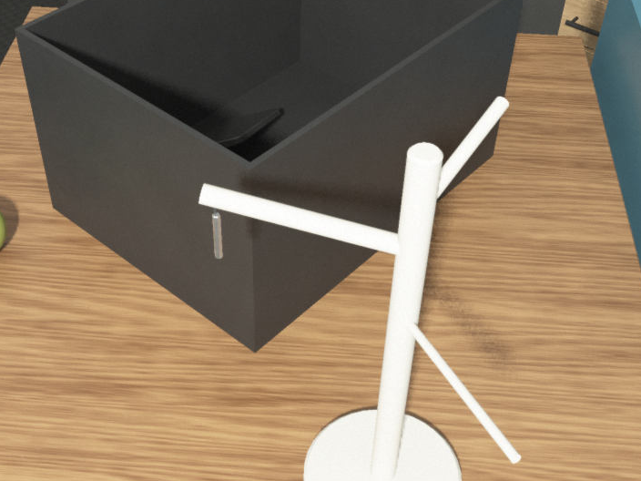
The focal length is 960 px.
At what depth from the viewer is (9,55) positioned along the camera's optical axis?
4.079ft

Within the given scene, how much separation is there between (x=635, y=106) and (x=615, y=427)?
0.45 meters

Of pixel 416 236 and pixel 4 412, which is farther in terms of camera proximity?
pixel 4 412

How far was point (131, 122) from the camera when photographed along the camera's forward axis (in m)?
0.83

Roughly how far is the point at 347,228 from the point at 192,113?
567 millimetres

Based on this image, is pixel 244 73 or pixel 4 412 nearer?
pixel 4 412

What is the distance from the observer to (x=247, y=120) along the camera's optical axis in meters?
1.09

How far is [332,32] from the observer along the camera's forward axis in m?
1.18

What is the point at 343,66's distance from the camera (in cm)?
120.1

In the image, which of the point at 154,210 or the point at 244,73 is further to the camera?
the point at 244,73

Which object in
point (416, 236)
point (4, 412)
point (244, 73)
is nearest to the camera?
point (416, 236)

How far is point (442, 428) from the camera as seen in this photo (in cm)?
84.0

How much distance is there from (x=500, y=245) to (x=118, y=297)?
39.5 cm

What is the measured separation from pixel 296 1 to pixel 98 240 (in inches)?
15.81

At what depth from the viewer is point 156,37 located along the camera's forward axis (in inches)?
40.22

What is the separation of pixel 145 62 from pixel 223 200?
1.553ft

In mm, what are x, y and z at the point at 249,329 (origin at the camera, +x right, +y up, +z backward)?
(-65, -81, -878)

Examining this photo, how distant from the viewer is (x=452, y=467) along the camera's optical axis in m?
0.80

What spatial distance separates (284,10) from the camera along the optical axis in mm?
1173

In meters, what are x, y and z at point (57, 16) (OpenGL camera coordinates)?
(-0.248, 0.211, -0.905)

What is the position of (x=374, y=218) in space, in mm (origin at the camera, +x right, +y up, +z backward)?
(54, 22, -955)

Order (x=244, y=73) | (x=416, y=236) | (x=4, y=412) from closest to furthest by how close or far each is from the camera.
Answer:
(x=416, y=236) → (x=4, y=412) → (x=244, y=73)

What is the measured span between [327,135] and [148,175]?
16.8 cm
